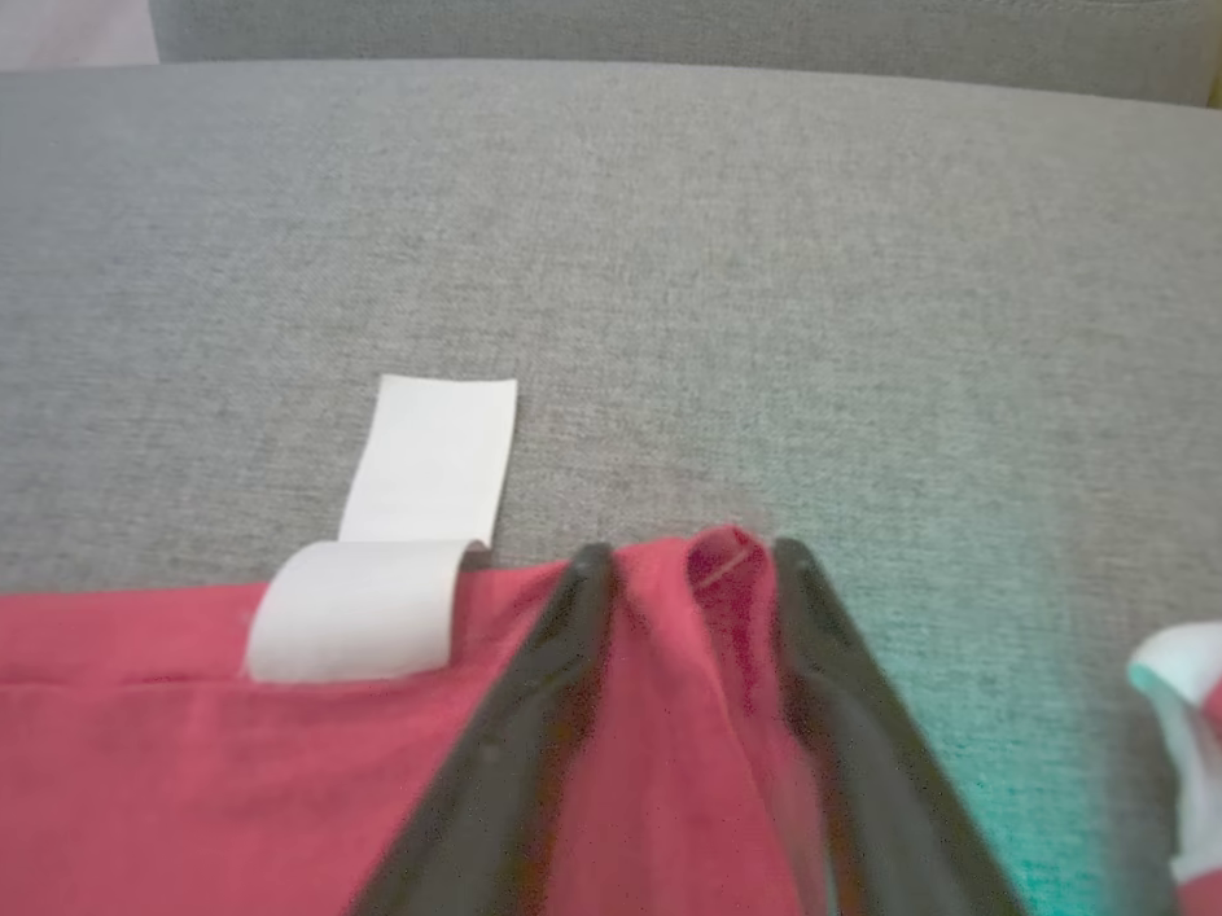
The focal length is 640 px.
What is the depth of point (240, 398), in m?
0.118
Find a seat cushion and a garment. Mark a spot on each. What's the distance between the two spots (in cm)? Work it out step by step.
Seat cushion: pixel (1080, 42), depth ≈ 27.6 cm
Garment: pixel (101, 784), depth ≈ 8.7 cm
Gap in the image plane ≈ 36.0 cm
Depth gap = 27.6 - 8.7 = 18.9 cm
Straight-line distance = √(gap in the image plane² + depth gap²) = √(36.0² + 18.9²) = 40.7 cm
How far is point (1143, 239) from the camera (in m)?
0.151
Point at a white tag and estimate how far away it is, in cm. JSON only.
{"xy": [354, 612], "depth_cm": 9.1}
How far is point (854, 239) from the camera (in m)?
0.144
